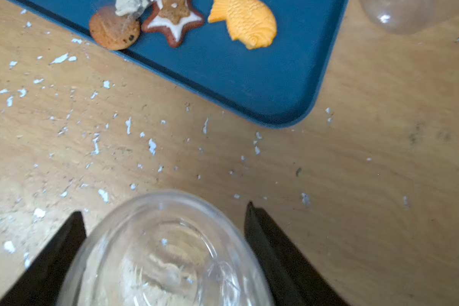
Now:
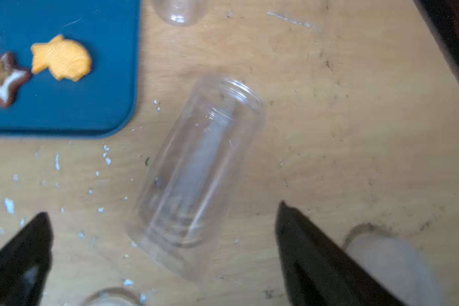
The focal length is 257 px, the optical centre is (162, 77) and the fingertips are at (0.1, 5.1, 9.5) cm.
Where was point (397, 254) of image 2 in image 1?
out of view
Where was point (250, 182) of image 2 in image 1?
[414, 258]
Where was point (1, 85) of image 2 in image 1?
[177, 23]
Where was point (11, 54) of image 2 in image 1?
out of view
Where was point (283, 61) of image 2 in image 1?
out of view
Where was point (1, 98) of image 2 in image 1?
[173, 37]
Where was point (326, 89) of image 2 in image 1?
out of view
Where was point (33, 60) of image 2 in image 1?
[212, 7]
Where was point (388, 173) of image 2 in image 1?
out of view
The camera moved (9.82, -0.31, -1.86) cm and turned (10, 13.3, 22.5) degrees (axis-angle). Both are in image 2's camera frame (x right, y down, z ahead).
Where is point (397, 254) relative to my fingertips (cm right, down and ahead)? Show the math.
Same point in image 1: out of view, so can't triangulate
Depth by eye ≈ 21.5 cm
Right of the camera ≈ 19.7 cm
Down from the camera ≈ 13.9 cm
Offset = (right, down, depth) - fingertips = (19.7, 13.9, 21.5) - (0.1, 5.1, 9.5) = (19.6, 8.8, 12.0) cm
Between the fingers? no
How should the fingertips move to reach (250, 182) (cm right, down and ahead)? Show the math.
Same point in image 1: (414, 258)
Lens distortion: small
With the camera's turn undone = (414, 258) rotated by (-10, -13.3, -22.5) degrees = (384, 192)
Parallax in x = 384 - 250 = 134 px
Pixels from centre = 384 - 162 = 222 px
Depth = (focal length × move right - pixels from centre × move ahead) / parallax = (257 × 9.82 - 222 × (-1.86)) / 134 = (2523.74 - (-412.92)) / 134 = 2936.66 / 134 = 21.9 cm
Right of the camera ≈ 7.5 cm
Down from the camera ≈ 8.3 cm
Offset = (right, down, depth) - fingertips = (7.5, 8.3, 21.9) - (0.1, 5.1, 9.5) = (7.4, 3.2, 12.4) cm
Between the fingers? no
